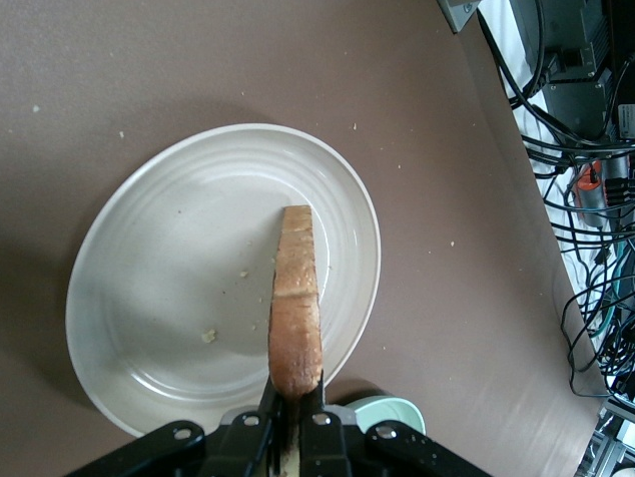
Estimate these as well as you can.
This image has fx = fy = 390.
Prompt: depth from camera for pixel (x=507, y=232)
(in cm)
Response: Estimated at 46.1 cm.

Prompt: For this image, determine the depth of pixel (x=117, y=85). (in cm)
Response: 18.8 cm, roughly.

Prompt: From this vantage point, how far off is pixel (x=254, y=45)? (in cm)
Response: Looks like 22.3 cm.

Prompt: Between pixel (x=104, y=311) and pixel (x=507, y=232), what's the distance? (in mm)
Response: It comes to 430 mm.

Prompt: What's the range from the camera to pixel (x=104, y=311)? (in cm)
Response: About 19.6 cm from the camera.

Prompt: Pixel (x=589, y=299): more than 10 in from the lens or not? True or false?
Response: true

